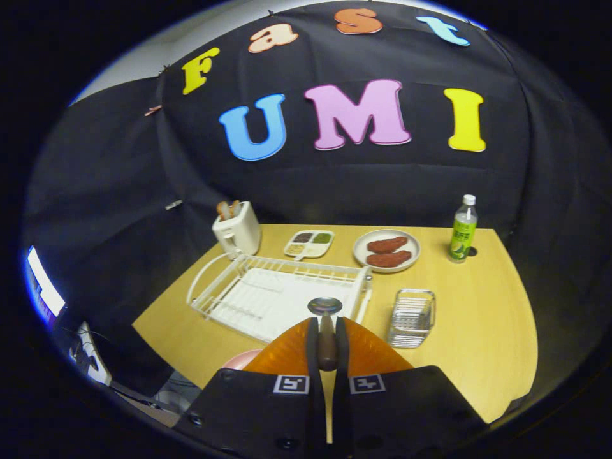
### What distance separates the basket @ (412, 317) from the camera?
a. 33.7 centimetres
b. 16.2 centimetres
a

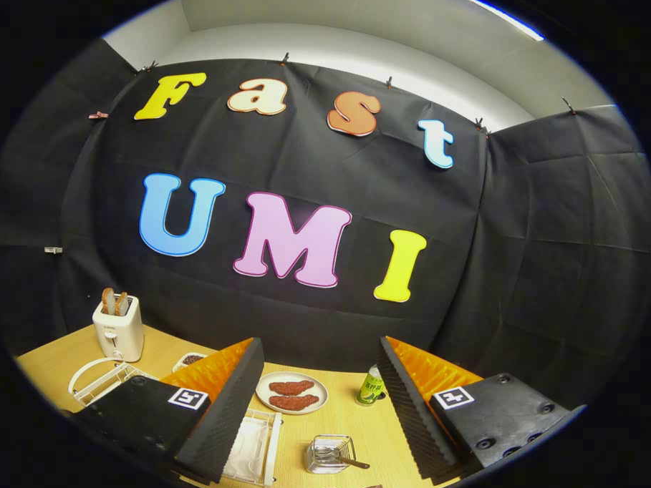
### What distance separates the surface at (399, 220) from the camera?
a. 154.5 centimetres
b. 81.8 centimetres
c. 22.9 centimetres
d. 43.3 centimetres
b

